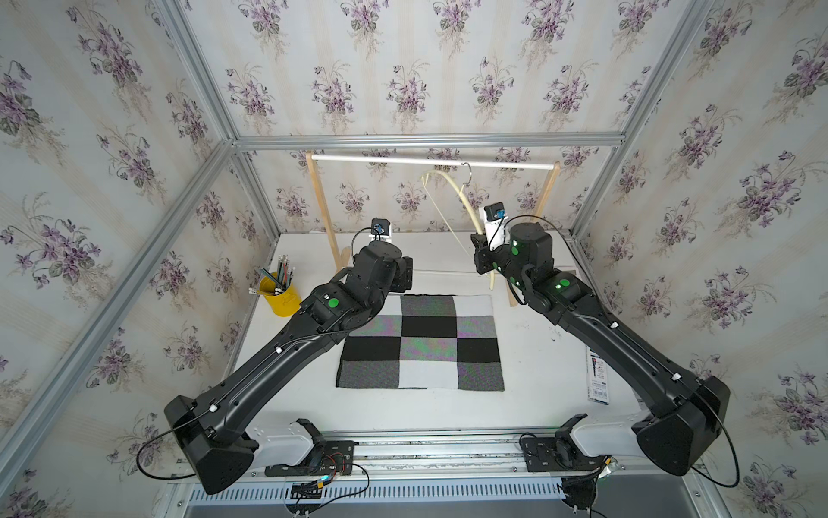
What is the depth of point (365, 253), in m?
0.49
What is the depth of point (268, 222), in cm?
119.9
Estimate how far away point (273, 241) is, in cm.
126.0
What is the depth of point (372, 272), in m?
0.48
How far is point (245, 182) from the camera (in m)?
1.05
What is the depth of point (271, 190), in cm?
112.9
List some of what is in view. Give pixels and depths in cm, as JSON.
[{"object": "coloured pencils bunch", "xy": [281, 283], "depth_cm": 96.2}]
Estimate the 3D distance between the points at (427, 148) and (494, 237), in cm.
54.6
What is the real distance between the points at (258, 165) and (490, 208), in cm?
84.1
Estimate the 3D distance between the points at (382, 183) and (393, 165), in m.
0.08
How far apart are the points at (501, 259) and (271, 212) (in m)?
0.93
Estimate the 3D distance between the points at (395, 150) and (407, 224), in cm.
30.6
